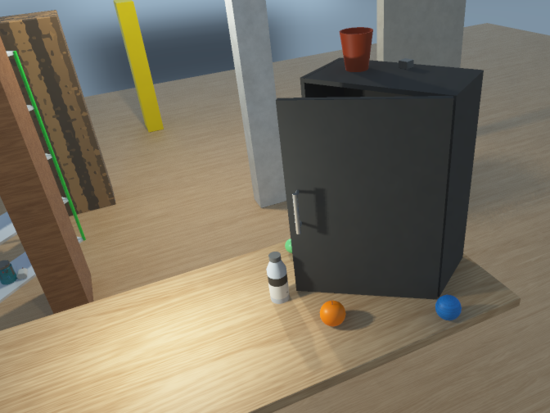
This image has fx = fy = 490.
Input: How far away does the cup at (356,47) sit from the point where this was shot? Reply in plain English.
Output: Estimated at 1105 millimeters.
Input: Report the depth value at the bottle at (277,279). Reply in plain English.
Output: Approximately 1209 millimeters.
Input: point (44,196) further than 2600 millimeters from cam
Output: no
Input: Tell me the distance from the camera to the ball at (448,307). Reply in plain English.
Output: Approximately 1098 millimeters.
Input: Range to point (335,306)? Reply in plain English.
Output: I'd say 1138 millimeters.
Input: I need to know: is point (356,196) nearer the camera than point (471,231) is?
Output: yes
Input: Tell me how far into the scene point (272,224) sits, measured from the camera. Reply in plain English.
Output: Depth: 2699 millimeters.
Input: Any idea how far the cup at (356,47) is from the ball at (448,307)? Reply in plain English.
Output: They're about 632 millimeters apart.
